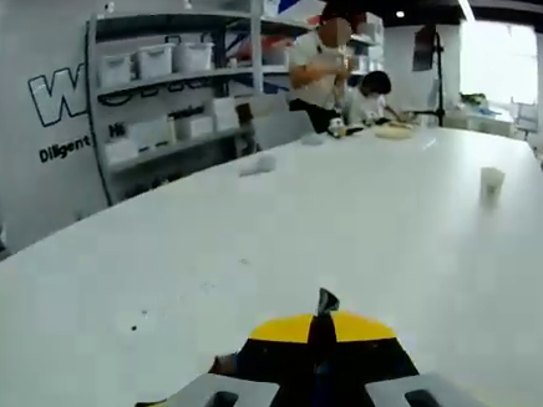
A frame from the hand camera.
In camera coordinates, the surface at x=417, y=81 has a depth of 4051 mm.
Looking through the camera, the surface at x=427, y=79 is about 3896 mm away.
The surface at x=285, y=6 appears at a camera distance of 3011 mm.
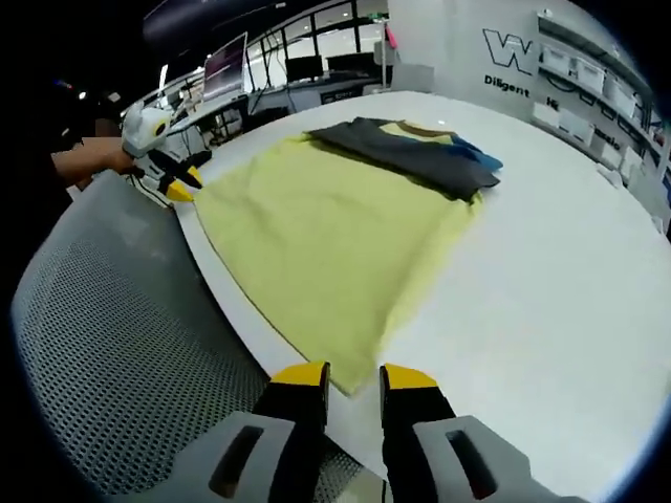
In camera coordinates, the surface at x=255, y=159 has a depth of 335 mm.
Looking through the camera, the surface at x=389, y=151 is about 293 mm away.
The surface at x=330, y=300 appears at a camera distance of 154 mm.
